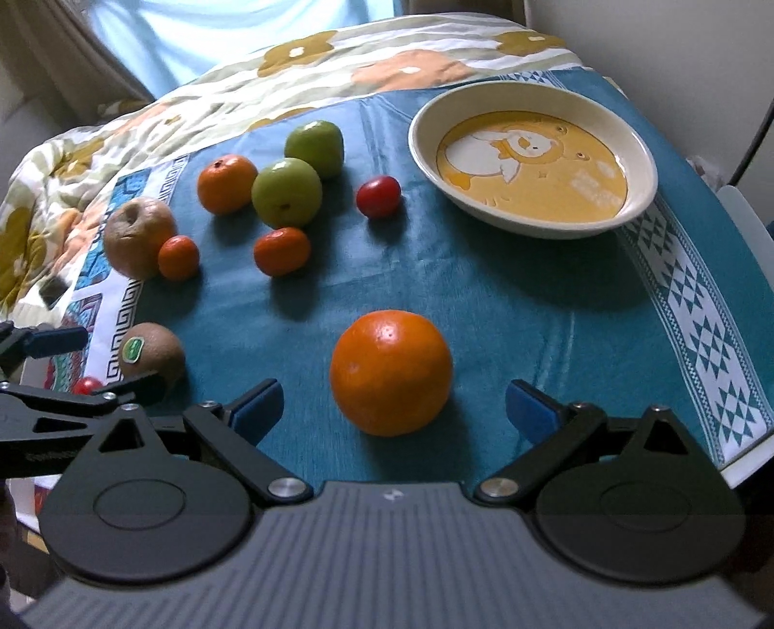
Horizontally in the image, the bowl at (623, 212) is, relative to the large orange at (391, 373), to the right.
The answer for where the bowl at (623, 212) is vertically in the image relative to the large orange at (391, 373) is up.
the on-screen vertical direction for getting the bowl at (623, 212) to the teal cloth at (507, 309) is down
